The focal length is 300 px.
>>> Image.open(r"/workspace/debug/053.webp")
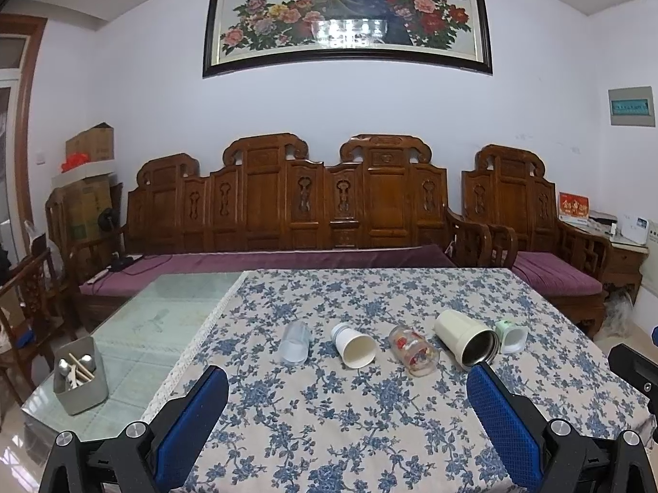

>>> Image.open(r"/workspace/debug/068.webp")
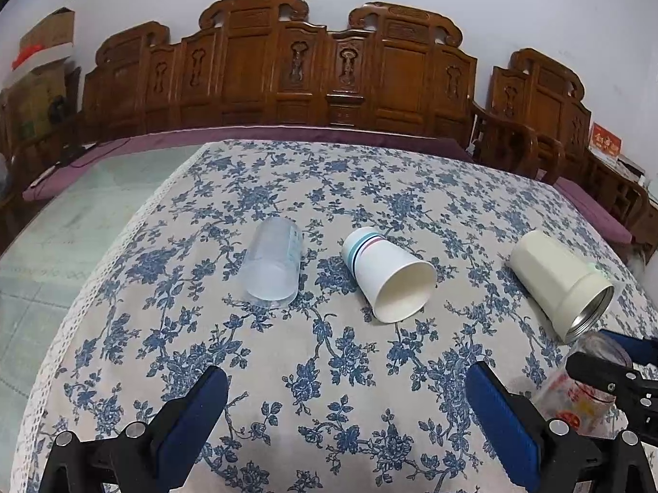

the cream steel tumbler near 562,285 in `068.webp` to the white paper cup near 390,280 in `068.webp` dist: 204 mm.
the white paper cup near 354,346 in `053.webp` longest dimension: 94 mm.
